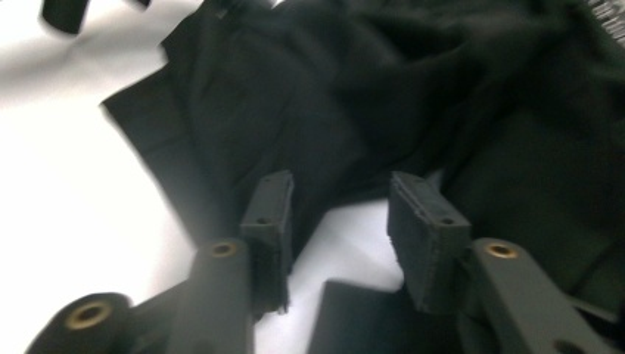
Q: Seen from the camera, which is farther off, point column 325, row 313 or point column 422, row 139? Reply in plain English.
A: My answer is point column 422, row 139.
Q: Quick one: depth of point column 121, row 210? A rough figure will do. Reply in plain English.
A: Roughly 172 millimetres.
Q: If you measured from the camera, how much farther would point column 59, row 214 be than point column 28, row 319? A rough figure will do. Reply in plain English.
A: Close to 29 millimetres.
